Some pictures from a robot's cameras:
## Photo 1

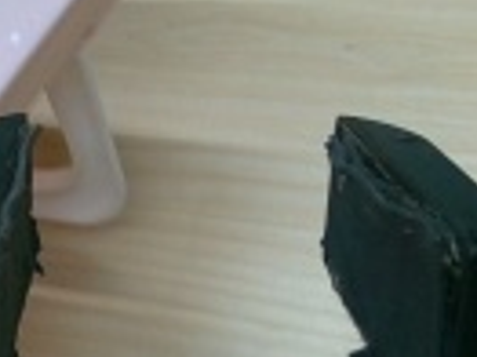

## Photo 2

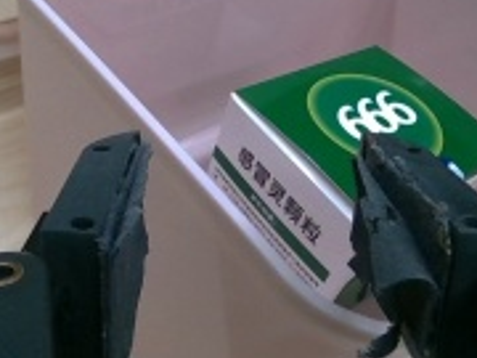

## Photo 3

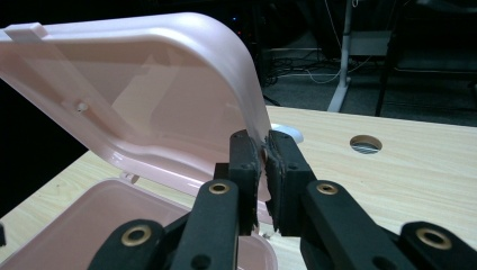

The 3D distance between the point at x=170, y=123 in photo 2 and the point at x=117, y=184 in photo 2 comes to 20.5 cm.
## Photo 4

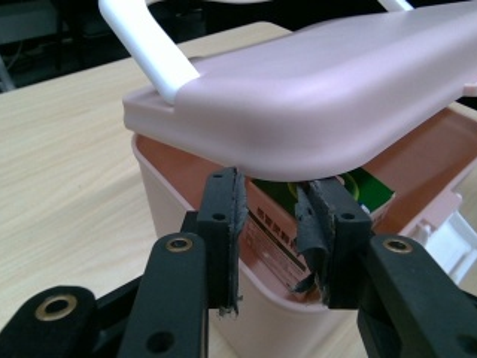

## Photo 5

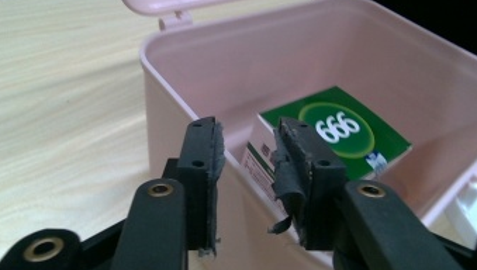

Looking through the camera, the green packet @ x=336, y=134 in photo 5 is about 21.5 cm away.
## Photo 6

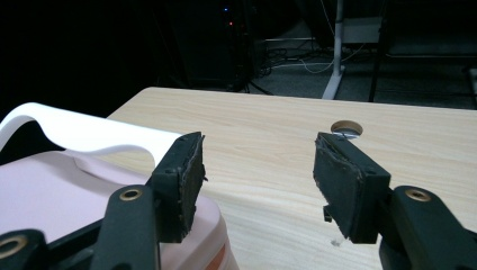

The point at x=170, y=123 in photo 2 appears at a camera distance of 28.6 cm.
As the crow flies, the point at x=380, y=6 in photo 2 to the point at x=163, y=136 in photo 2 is 22.4 cm.
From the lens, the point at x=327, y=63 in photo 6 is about 186.1 cm away.
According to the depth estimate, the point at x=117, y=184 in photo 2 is 8.3 cm from the camera.
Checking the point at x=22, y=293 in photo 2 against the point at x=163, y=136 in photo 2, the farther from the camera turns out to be the point at x=163, y=136 in photo 2.
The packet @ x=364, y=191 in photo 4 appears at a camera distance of 24.4 cm.
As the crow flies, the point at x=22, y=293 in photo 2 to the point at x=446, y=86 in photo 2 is 28.5 cm.
